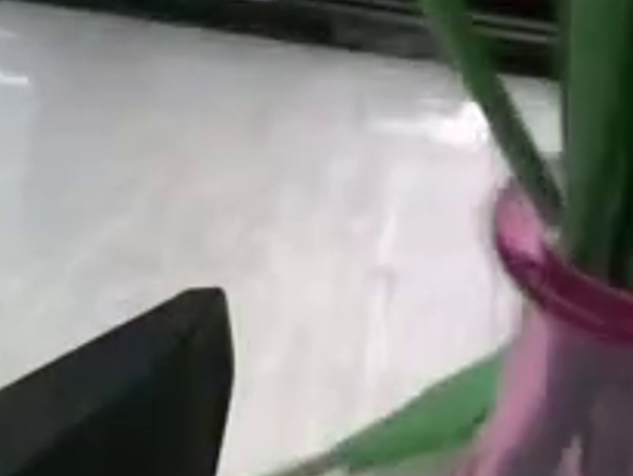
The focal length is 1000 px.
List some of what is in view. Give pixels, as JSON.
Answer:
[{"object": "pink vase", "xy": [588, 425]}]

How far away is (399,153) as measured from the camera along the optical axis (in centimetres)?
37.5

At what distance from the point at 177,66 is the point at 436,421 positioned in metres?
0.217

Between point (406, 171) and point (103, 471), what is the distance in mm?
293

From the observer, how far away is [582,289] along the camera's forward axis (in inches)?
4.40

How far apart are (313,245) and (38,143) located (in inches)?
4.30

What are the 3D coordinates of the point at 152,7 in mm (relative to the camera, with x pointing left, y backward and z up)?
(69, -439, 100)

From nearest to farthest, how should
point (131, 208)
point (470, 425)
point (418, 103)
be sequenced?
point (470, 425), point (131, 208), point (418, 103)

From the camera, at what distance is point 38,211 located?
335 millimetres

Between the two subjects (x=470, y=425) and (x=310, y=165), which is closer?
(x=470, y=425)

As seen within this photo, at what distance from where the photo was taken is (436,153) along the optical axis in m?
0.376

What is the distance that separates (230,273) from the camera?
317mm

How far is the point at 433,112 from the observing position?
0.398 m

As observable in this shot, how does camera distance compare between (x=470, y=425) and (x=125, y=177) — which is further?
(x=125, y=177)

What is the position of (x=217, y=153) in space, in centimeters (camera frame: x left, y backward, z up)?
(3.4, -36.8, 3.1)

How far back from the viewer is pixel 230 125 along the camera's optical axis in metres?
0.383

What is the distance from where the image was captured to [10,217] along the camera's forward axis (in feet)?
1.092

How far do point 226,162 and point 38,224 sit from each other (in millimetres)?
68
